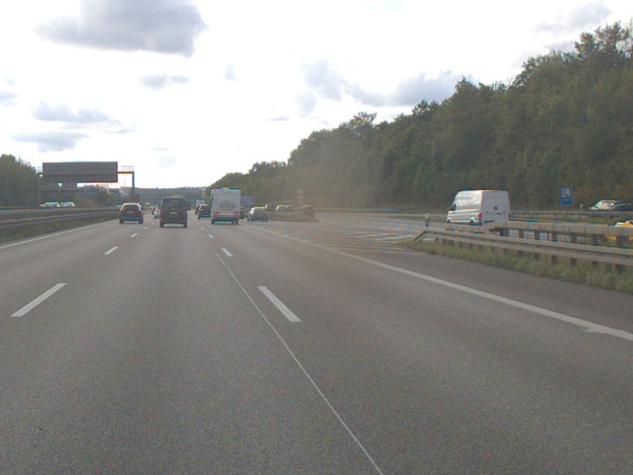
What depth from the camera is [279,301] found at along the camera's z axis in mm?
17023

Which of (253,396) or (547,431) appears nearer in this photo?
(547,431)

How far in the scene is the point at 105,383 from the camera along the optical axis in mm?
9120

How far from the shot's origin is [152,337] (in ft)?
39.6

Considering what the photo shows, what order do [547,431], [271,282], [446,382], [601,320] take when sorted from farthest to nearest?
[271,282], [601,320], [446,382], [547,431]

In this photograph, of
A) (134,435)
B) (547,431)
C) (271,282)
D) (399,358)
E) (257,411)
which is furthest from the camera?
(271,282)

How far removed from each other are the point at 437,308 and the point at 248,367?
6701 millimetres

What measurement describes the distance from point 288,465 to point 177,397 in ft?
7.49

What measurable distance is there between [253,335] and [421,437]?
5454 mm

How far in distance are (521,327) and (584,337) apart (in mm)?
1121

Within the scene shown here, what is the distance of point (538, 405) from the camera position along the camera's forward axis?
8.63 m

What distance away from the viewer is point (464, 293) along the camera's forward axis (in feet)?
64.4

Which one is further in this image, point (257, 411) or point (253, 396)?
point (253, 396)

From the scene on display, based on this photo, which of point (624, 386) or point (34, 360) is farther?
point (34, 360)

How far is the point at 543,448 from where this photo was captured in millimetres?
7008

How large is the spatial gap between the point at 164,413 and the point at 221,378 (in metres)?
1.65

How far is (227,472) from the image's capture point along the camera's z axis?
634 cm

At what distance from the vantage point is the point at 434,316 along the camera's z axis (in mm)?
15350

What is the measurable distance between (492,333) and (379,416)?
5.61 meters

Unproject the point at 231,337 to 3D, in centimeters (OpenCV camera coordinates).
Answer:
(-100, 112, 1248)

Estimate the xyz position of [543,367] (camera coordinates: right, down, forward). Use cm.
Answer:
(217, 118, 1052)

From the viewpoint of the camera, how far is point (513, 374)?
10.2 m

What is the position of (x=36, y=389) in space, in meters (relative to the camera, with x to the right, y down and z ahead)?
(-2.33, 1.20, 8.69)
